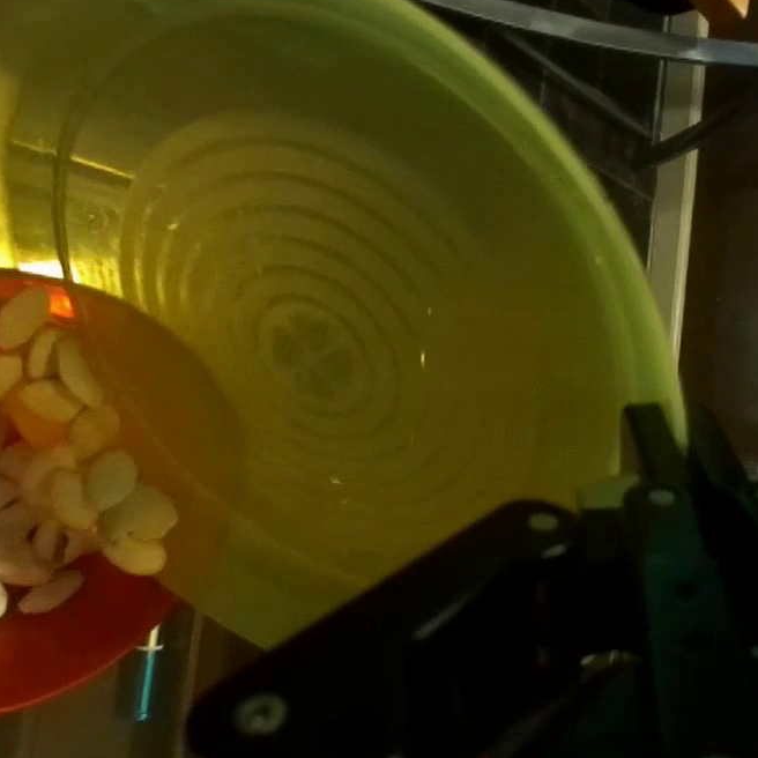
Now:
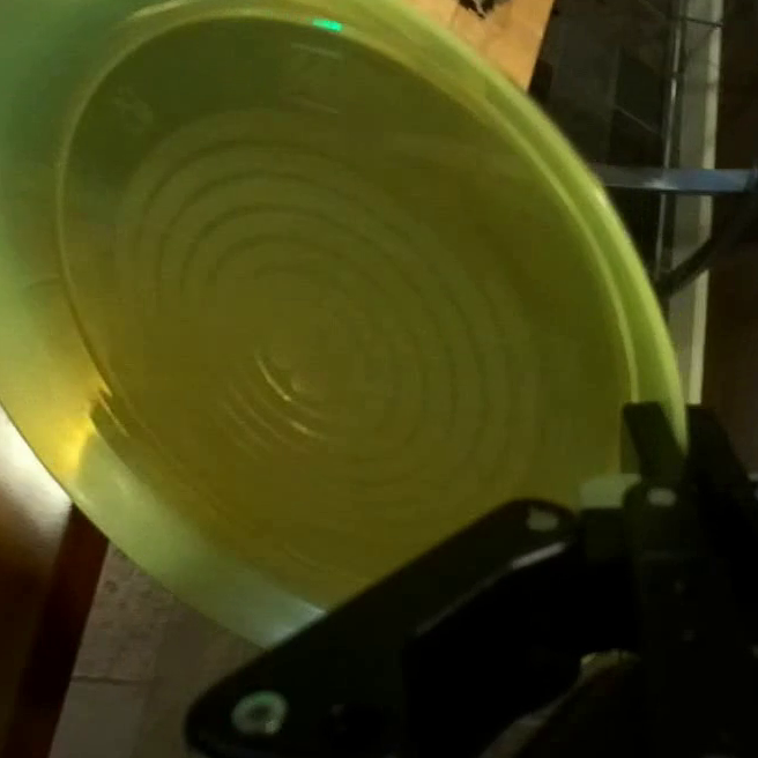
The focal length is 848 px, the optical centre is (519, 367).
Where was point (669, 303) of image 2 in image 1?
[659, 172]
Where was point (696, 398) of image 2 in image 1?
[684, 260]
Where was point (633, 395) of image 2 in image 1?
on the gripper
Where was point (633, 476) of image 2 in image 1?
on the gripper
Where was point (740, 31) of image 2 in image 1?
out of view
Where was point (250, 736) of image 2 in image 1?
on the gripper
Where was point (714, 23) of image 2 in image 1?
out of view
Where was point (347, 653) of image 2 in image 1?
on the gripper
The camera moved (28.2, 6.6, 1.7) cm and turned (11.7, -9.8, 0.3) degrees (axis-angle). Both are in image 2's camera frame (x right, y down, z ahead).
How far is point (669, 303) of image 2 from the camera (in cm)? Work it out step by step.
In image 1: (659, 172)
Lens distortion: small
With the camera's turn undone = (659, 172) rotated by (-11.7, 9.8, -0.3) degrees = (808, 343)
Disparity in x = 808 − 669 = 139 px
Pixels from centre = 808 − 519 = 289 px
Depth = (focal length × move right − pixels from centre × move ahead) / disparity = (848 × 28.2 − 289 × 1.7) / 139 = (23913.6 − 491.3) / 139 = 23422.3 / 139 = 168.5 cm
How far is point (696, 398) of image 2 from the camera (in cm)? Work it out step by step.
In image 1: (684, 260)
Lens distortion: small
With the camera's turn undone = (684, 260) rotated by (-11.7, 9.8, -0.3) degrees = (840, 432)
Disparity in x = 840 − 696 = 144 px
Pixels from centre = 840 − 519 = 321 px
Depth = (focal length × move right − pixels from centre × move ahead) / disparity = (848 × 28.2 − 321 × 1.7) / 144 = (23913.6 − 545.7) / 144 = 23367.9 / 144 = 162.3 cm
